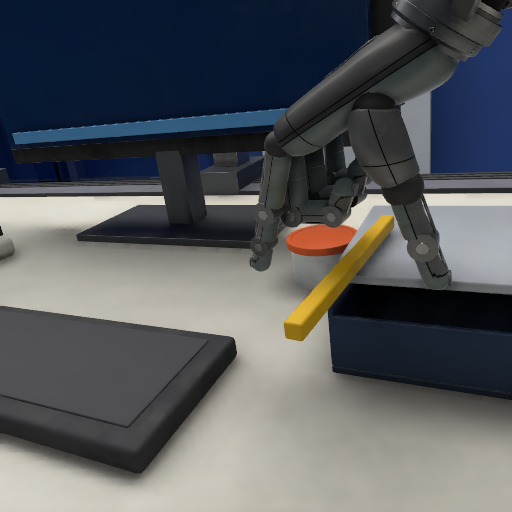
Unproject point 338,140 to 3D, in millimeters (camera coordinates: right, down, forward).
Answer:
(66, -92, 383)

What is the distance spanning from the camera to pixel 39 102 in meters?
0.823

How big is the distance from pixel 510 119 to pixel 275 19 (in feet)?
9.124

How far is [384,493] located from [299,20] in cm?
53.5

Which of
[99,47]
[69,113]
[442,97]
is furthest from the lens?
[442,97]

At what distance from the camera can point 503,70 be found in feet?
9.216

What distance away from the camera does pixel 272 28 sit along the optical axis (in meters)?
0.615

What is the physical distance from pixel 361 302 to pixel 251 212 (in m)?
0.401

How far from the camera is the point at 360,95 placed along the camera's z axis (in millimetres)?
291

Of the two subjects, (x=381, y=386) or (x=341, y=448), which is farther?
(x=381, y=386)

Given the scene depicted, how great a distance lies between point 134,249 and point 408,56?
1.904ft

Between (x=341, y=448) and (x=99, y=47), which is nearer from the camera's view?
(x=341, y=448)

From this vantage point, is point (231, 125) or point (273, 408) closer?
point (273, 408)

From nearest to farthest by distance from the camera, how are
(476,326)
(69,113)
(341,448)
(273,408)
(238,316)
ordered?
1. (341,448)
2. (273,408)
3. (476,326)
4. (238,316)
5. (69,113)

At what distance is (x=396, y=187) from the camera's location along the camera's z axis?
304mm

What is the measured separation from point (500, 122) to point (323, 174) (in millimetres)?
3007

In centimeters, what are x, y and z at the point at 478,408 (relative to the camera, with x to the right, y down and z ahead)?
(16.0, 11.0, 34.5)

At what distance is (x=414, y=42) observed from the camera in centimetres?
27.3

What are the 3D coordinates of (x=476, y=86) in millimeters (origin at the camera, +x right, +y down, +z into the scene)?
(1329, -1021, 2897)

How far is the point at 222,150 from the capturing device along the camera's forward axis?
0.735 metres

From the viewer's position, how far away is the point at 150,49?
2.290ft

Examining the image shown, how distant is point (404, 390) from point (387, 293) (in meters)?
0.153

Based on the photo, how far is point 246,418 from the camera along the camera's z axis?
0.366 meters
